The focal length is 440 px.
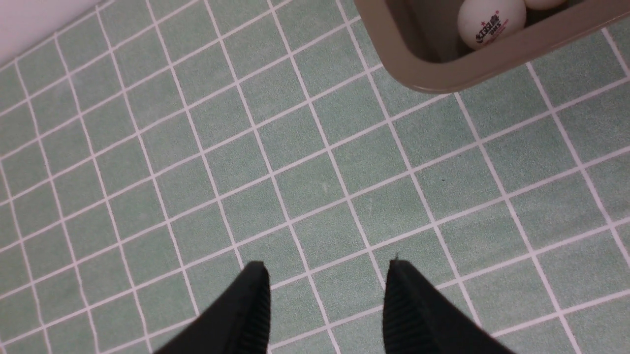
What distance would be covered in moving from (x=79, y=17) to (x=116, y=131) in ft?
0.369

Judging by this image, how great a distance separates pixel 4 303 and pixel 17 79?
0.202m

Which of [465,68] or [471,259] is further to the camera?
[471,259]

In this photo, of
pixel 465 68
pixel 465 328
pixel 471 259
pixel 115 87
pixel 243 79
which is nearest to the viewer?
pixel 465 328

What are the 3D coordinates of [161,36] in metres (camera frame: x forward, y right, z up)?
(0.370, -0.129, 0.121)

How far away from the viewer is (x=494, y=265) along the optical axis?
11.35 inches

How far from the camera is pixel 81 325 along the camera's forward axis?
368mm

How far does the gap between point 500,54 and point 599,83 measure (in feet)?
0.371

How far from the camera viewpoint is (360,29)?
0.324 m

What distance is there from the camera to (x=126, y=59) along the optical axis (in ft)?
1.237

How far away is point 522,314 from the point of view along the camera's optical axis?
282mm

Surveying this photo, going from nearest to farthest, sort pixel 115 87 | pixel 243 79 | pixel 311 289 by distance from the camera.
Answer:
pixel 311 289 < pixel 243 79 < pixel 115 87

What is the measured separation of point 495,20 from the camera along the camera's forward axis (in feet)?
0.863

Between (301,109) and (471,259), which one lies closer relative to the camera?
(471,259)

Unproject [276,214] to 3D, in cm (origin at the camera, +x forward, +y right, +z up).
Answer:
(33.1, -3.0, -2.4)

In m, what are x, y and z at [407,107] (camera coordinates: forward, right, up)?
(0.311, 0.063, 0.053)

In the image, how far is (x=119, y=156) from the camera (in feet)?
1.219

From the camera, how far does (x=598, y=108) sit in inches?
10.99

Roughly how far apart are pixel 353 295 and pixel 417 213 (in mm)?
73

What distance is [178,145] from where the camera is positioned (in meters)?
0.357

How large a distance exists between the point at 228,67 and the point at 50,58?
17.5cm

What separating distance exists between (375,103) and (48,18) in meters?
0.296

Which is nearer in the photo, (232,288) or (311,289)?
(232,288)
